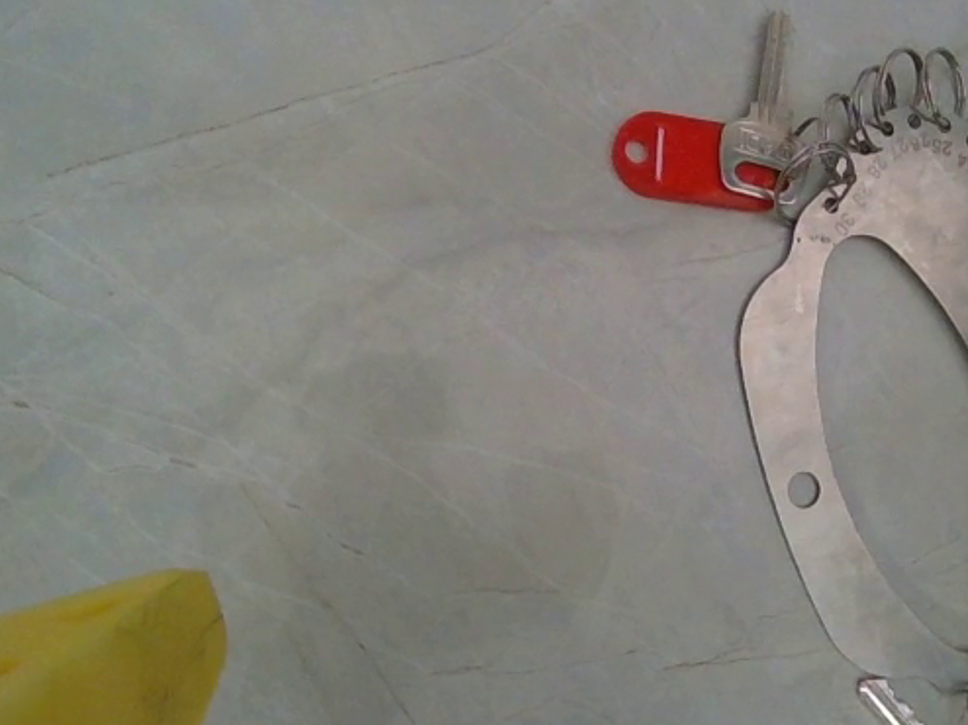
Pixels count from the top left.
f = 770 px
Question: If this photo were flipped left-to-right, on which side would the red-tagged key at (x=673, y=155) appear, left or right?
Answer: Left

Question: With the camera held level facing south, which way from centre lies the red-tagged key at (x=673, y=155), east or west?
Answer: West

